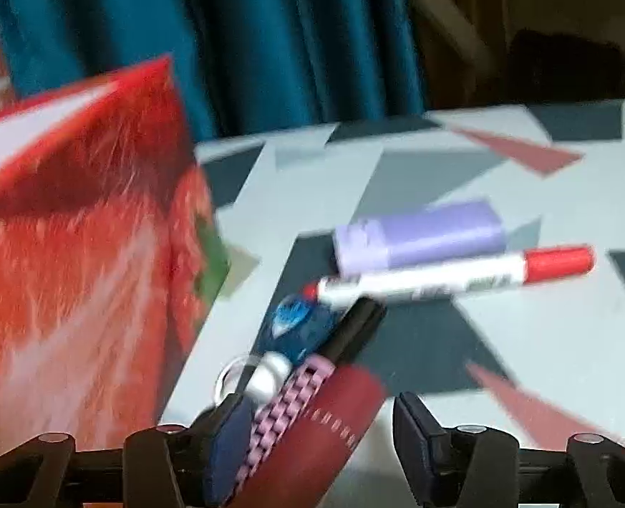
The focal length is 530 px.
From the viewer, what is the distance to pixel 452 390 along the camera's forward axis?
213mm

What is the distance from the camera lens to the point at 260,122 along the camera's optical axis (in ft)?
1.935

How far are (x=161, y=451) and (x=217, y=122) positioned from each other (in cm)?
56.1

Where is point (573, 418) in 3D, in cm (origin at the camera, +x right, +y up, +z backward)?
(10.2, -6.3, -18.5)

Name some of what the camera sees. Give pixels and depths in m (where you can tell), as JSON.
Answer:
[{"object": "dark red tube", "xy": [304, 466]}, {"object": "red-capped white marker", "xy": [454, 276], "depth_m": 0.260}, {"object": "box", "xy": [11, 294], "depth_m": 0.146}, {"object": "lilac block", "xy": [419, 237], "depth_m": 0.280}, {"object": "black pen", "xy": [354, 330], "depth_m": 0.236}]

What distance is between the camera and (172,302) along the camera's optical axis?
10.02 inches

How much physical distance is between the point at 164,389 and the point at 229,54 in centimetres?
42.9

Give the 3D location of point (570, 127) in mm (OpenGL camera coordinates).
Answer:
(226, 114, -426)

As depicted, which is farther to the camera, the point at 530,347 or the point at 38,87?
the point at 38,87

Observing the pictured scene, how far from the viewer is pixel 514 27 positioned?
1.003 meters

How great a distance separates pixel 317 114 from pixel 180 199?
1.180 ft

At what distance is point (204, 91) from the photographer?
0.582 meters

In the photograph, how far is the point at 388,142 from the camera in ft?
1.539

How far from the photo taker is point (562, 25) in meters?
0.961

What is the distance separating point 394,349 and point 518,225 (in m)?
0.126

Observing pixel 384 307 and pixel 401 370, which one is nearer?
pixel 401 370

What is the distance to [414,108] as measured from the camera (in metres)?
0.684
